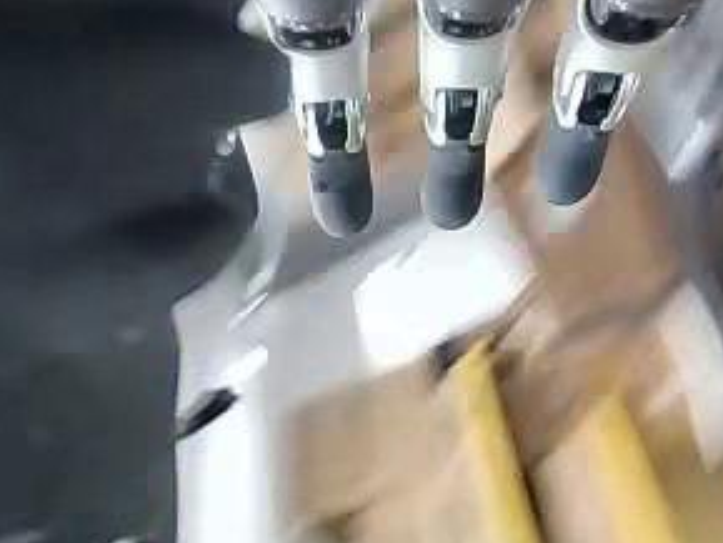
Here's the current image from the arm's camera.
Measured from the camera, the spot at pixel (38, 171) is 2.5 inches away.
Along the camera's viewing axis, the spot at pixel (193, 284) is 3.2 inches out.
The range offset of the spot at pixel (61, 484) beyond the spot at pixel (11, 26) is 2.0 inches.
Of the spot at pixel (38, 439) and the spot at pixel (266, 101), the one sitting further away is the spot at pixel (38, 439).
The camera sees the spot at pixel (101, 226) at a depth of 2.8 inches.
